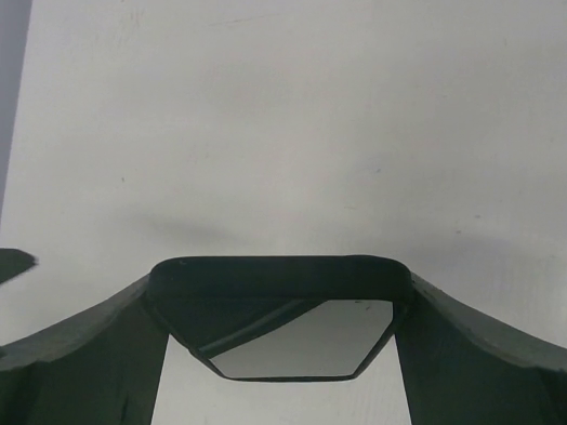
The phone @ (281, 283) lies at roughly 12.7 cm from the camera.
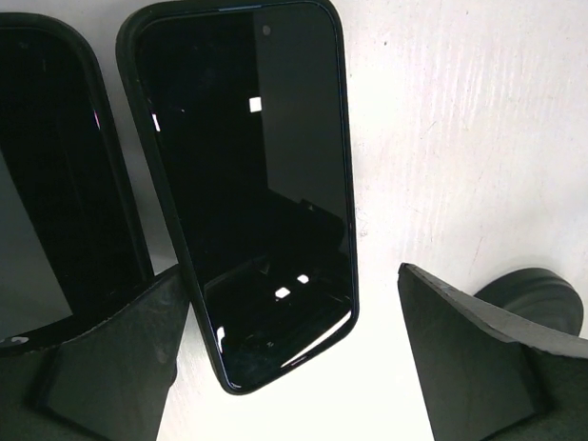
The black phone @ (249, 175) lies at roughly 13.7 cm from the camera.
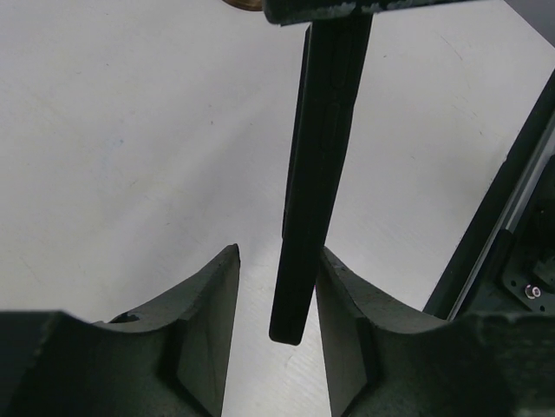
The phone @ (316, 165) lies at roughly 8.4 cm from the camera.
